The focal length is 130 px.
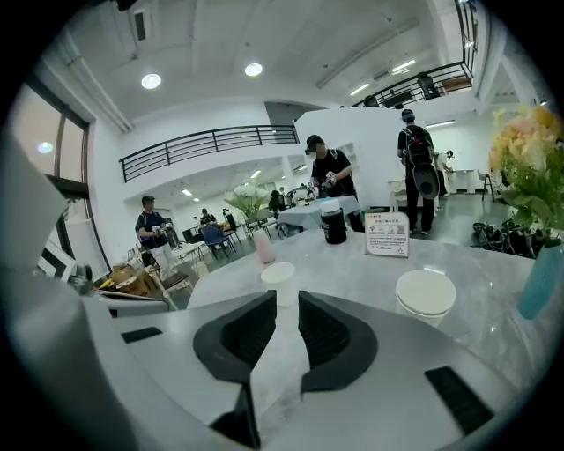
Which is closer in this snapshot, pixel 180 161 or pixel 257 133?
pixel 180 161

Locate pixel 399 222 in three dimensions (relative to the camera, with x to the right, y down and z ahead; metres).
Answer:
(0.297, -0.014, 0.283)

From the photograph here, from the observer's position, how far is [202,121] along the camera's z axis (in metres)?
3.14

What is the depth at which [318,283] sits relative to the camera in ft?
1.00

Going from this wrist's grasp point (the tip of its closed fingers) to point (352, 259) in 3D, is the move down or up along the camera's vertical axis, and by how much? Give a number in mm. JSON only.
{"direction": "down", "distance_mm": 38}

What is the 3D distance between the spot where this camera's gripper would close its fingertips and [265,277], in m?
0.17

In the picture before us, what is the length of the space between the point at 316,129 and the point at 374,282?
4652 mm

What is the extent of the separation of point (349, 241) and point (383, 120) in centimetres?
357.8

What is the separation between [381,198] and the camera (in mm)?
2791

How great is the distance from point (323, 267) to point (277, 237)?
296.7cm

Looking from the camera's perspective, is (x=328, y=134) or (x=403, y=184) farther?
(x=328, y=134)

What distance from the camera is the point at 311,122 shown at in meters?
3.61

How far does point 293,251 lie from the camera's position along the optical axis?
521 millimetres

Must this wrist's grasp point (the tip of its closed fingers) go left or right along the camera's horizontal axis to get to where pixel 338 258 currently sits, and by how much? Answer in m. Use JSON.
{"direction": "right", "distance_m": 0.169}

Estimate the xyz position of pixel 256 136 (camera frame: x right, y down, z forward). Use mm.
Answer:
(-974, -3061, 3924)

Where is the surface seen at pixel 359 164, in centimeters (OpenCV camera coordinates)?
(190.2, -161.6, 293.7)

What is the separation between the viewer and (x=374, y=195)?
2.92 metres

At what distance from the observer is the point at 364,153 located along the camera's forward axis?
9.022 ft

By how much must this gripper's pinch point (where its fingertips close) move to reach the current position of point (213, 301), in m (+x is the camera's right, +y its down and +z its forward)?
(-0.195, 0.157, 0.217)

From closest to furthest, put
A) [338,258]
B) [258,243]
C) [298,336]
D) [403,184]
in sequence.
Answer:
[298,336], [338,258], [258,243], [403,184]

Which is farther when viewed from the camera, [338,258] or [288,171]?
[288,171]

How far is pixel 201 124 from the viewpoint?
3139 millimetres

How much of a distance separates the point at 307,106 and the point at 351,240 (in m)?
6.66

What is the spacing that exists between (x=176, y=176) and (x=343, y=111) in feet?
16.14

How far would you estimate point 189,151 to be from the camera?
10.139 ft

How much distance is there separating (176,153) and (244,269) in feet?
14.84

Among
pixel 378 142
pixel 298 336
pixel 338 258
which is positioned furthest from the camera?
pixel 378 142
